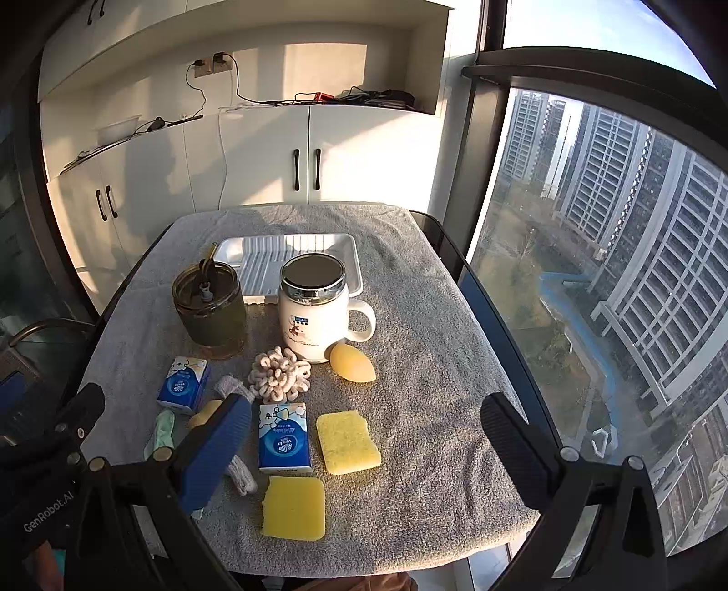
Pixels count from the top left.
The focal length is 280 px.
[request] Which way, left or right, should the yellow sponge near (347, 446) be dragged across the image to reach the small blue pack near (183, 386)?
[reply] left
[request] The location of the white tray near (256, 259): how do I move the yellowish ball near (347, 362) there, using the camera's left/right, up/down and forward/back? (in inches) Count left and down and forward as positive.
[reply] +7.7, -6.5, +7.5
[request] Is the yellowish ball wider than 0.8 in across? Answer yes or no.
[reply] yes
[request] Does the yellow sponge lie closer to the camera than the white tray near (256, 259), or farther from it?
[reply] closer
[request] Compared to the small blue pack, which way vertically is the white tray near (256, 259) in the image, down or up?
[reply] up
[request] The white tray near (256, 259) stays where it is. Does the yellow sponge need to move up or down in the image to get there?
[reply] up
